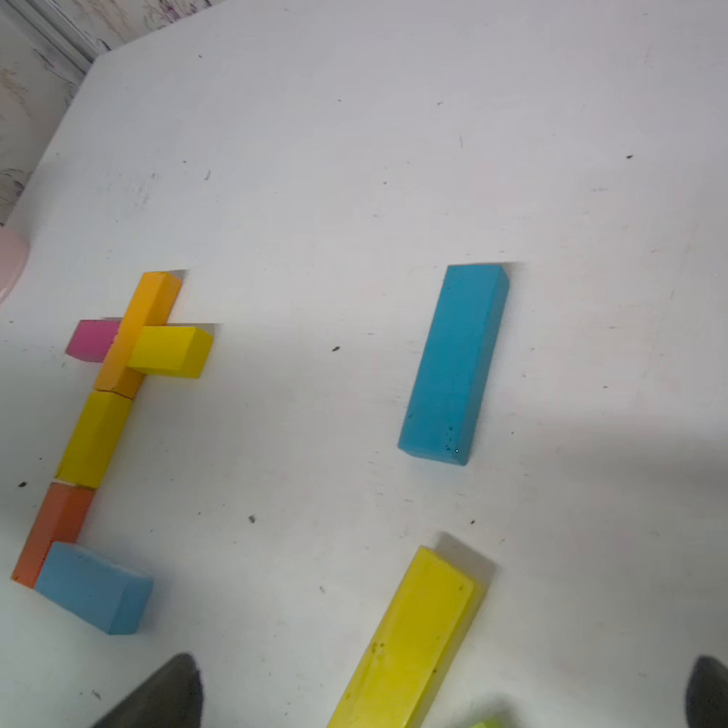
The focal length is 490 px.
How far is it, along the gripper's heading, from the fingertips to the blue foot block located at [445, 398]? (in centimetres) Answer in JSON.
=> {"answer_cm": 13.2}
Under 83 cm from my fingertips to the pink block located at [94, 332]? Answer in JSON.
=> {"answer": true}
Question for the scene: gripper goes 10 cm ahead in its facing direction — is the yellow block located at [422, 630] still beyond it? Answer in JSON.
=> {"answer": false}
